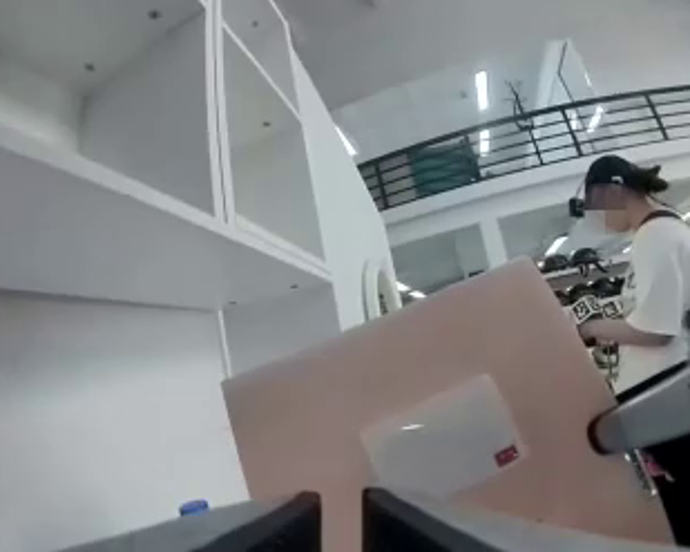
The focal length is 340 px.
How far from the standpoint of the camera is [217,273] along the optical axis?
419 mm

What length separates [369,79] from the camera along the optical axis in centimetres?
432.8

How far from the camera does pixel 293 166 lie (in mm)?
627

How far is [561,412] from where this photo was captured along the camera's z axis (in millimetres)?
171

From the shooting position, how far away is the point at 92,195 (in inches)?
7.62

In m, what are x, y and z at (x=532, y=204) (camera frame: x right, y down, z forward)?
(2.282, -0.928, 3.853)

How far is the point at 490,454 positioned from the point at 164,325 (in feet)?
1.719

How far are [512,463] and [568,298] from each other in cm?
417.2

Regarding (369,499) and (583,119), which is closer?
(369,499)

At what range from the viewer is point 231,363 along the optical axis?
24.59 inches

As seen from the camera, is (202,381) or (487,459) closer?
(487,459)

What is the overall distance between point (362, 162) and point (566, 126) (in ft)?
9.312

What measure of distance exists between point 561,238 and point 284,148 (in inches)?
187.10

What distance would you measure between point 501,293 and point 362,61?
4.972 m

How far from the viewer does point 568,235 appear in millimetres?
4174

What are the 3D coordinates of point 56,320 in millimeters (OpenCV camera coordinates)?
(-366, 44, 348)

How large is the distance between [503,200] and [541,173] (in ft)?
1.921

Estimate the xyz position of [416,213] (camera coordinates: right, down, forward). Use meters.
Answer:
(0.921, -0.823, 4.347)

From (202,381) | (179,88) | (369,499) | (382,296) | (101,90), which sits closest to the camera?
(369,499)

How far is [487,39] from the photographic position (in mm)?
3926

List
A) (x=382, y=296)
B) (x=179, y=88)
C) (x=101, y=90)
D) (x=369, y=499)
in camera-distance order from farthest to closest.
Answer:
(x=382, y=296) > (x=101, y=90) > (x=179, y=88) > (x=369, y=499)

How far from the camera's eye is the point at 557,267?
3.757 m

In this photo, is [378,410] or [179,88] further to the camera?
[179,88]
